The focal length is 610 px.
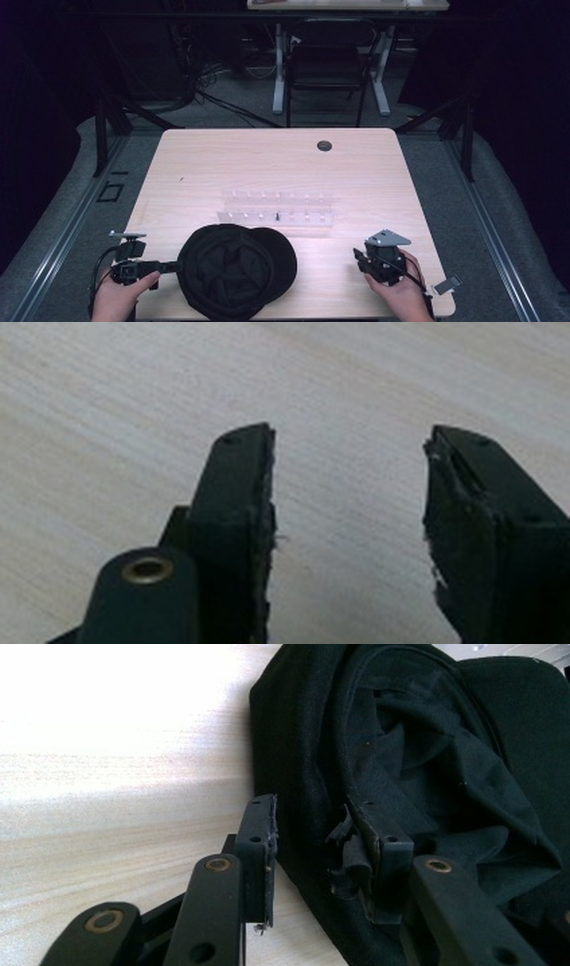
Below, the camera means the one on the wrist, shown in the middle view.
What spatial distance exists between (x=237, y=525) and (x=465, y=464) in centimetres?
3.6

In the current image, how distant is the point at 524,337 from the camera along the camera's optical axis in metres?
0.167

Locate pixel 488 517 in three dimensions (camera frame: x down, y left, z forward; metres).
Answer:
(0.004, -0.025, 0.076)

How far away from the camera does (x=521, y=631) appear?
0.249 ft

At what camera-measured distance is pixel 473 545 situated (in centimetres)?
8.1

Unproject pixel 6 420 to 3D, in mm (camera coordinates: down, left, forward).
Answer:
(-16, 69, 151)

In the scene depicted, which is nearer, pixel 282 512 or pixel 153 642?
pixel 153 642

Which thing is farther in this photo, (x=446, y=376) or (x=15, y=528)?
(x=446, y=376)

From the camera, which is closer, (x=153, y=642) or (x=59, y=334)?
(x=153, y=642)

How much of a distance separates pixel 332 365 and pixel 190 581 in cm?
10.4

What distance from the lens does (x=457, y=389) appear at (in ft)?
0.524

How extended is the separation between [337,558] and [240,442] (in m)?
0.055

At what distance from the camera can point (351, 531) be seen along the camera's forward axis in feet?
0.473

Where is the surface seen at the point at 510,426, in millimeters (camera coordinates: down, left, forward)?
(-15, -59, 156)

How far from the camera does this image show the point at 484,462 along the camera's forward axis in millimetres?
86

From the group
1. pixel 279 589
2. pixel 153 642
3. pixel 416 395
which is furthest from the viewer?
pixel 416 395

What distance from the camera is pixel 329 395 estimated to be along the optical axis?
6.20 inches

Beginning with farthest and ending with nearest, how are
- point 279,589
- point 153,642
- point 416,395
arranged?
point 416,395
point 279,589
point 153,642

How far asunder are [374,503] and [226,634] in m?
0.075

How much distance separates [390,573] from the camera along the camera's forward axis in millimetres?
141

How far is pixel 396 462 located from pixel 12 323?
109 mm

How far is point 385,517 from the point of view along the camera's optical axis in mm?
146
